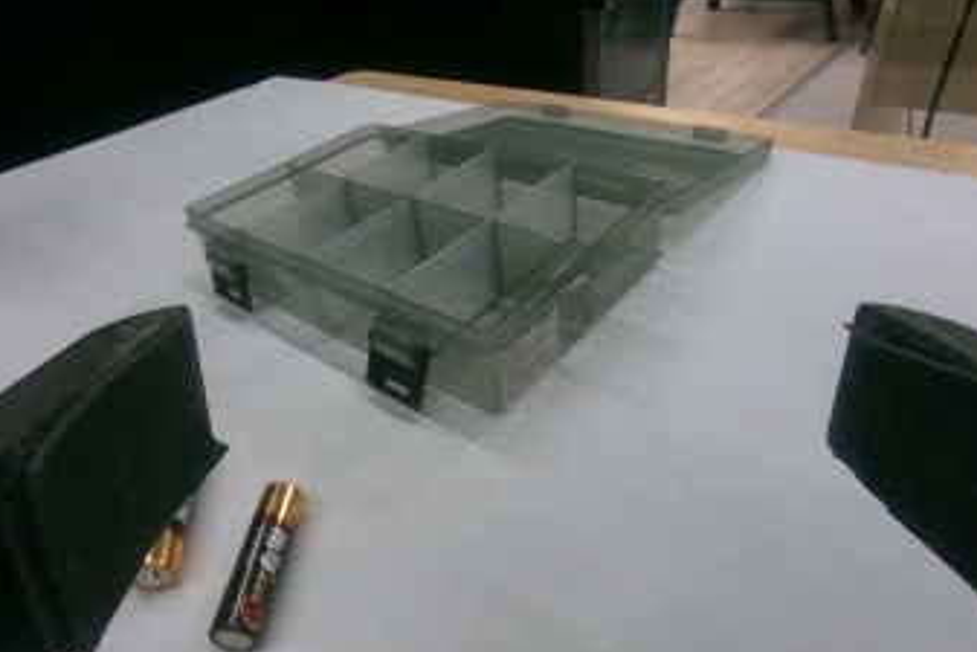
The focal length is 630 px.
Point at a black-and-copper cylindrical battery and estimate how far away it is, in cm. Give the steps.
Location: (244, 609)
Edges: (230, 647), (291, 485)
Span in the image = sqrt((291 - 230)^2 + (647 - 485)^2) = 173 px
Real span ≈ 5.0 cm
Distance from the camera = focal length * real span / span in the image = 630 * 5.0 / 173 = 18.2 cm
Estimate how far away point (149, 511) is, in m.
0.07
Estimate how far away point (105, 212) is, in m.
0.43
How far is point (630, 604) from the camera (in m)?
0.17
